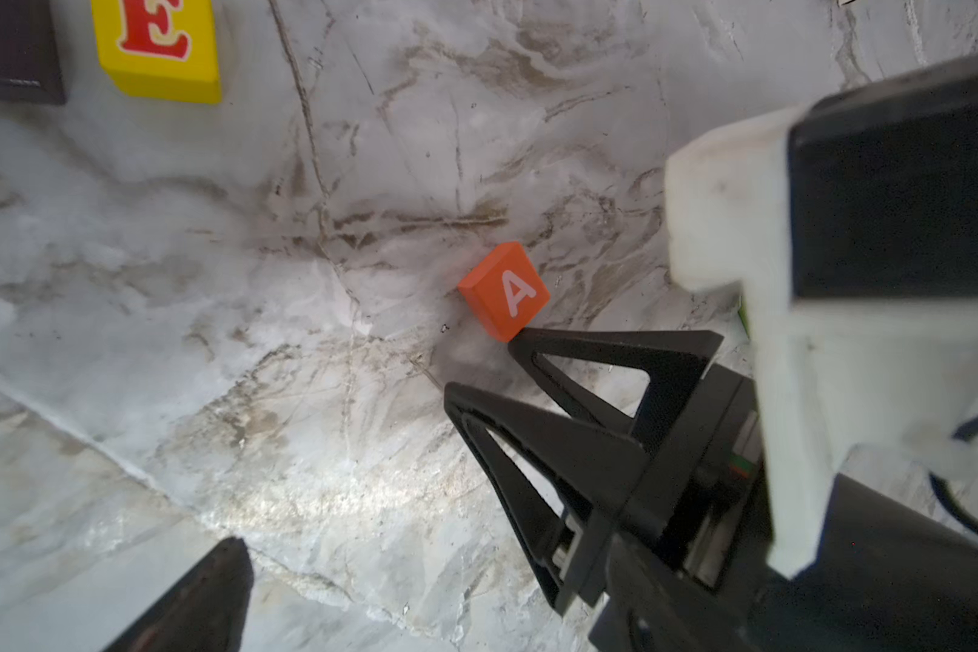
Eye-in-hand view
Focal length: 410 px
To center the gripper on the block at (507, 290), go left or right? right
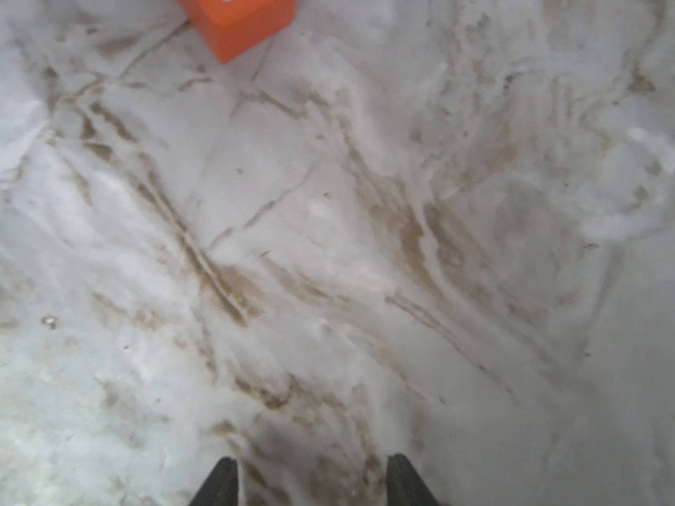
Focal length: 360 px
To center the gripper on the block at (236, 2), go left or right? left
